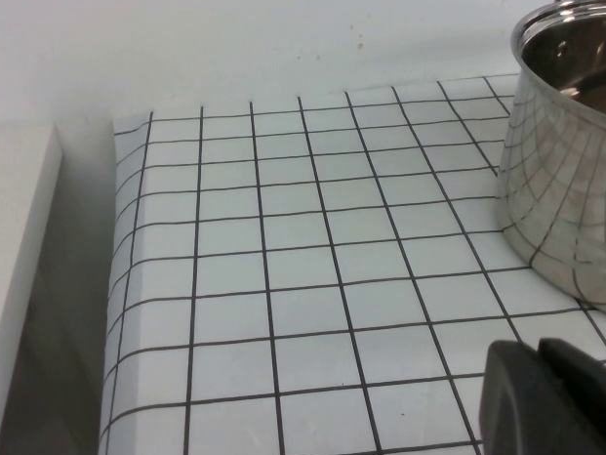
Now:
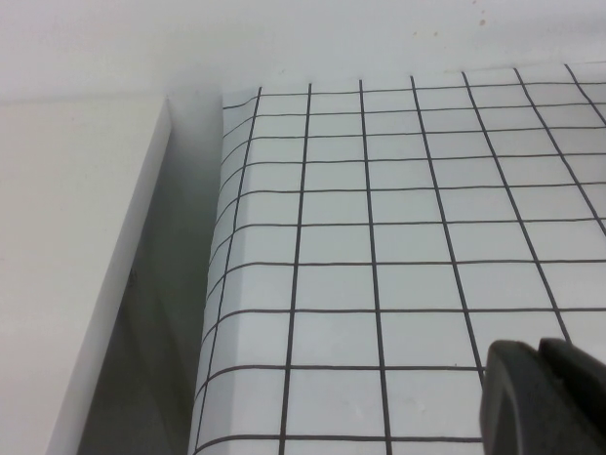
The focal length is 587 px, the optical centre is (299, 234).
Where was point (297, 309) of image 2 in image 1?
[195, 343]
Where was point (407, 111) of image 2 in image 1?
[296, 134]
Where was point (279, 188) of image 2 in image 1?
[175, 220]
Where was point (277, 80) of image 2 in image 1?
[168, 105]
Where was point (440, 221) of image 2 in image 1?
[328, 244]
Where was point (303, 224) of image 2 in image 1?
[199, 255]
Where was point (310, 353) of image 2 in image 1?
[210, 387]
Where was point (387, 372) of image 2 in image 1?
[282, 398]
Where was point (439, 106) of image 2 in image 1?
[325, 128]
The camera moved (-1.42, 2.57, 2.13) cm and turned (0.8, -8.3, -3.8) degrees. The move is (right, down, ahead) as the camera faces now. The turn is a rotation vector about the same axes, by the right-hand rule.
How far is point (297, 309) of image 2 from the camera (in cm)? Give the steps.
Match in image 1: (195, 343)
Lens distortion: small
Without the rotation = (195, 343) rotated by (-0.8, 8.3, 3.8) degrees = (274, 345)
Shift in y = 345 - 309 = 36 px
Pixels from centre = 345 - 234 = 111 px
Depth = (focal length * move down - pixels from centre * move ahead) / shift = (587 * 2.57 - 111 * 2.13) / 36 = (1508.59 - 236.43) / 36 = 1272.16 / 36 = 35.3 cm
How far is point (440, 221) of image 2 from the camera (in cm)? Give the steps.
Match in image 1: (328, 244)
Lens distortion: small
Without the rotation = (328, 244) rotated by (-0.8, 8.3, 3.8) degrees = (413, 257)
Shift in y = 257 - 221 = 36 px
Pixels from centre = 257 - 234 = 23 px
Depth = (focal length * move down - pixels from centre * move ahead) / shift = (587 * 2.57 - 23 * 2.13) / 36 = (1508.59 - 48.99) / 36 = 1459.6 / 36 = 40.5 cm
